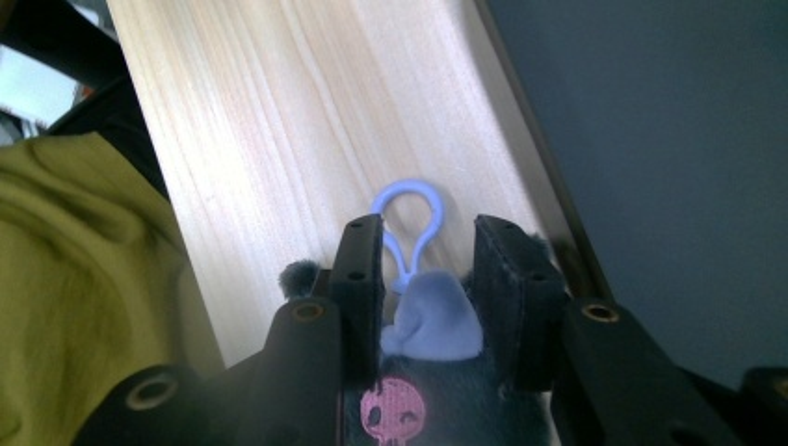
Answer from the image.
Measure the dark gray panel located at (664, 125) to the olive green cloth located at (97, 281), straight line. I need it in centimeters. About 30.0 cm, straight-line.
